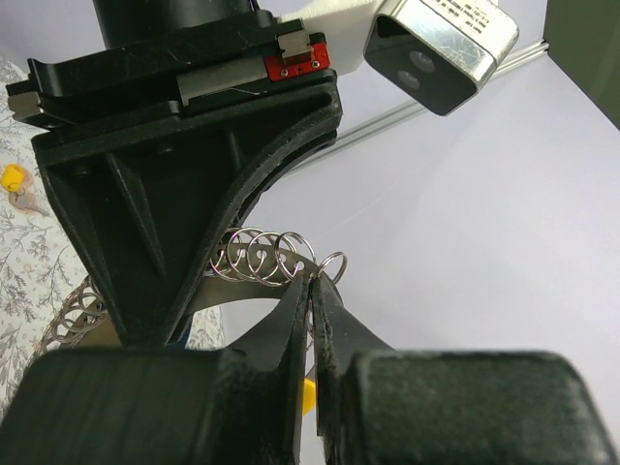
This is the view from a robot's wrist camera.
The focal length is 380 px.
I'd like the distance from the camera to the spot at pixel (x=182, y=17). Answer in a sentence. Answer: The image puts the spot at pixel (x=182, y=17) at a depth of 12.1 centimeters.
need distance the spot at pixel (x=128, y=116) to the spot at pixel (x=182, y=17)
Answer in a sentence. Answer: The 3D distance between the spot at pixel (x=128, y=116) and the spot at pixel (x=182, y=17) comes to 3.7 centimeters.
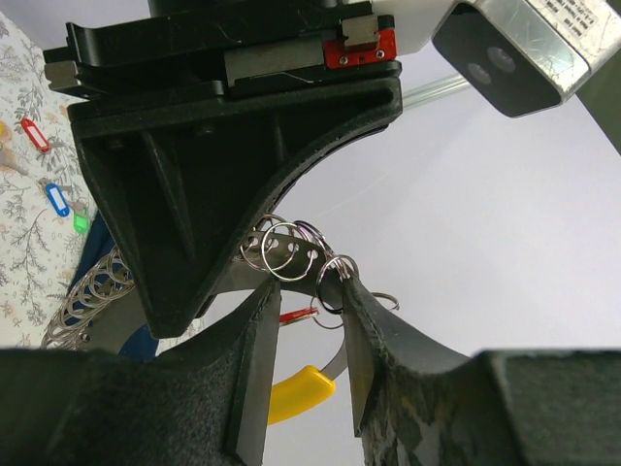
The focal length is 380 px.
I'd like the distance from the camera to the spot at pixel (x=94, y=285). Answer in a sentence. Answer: The image puts the spot at pixel (x=94, y=285) at a depth of 15.2 centimeters.
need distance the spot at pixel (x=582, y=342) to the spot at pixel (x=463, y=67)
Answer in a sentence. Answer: The 3D distance between the spot at pixel (x=582, y=342) and the spot at pixel (x=463, y=67) comes to 71.6 centimeters.
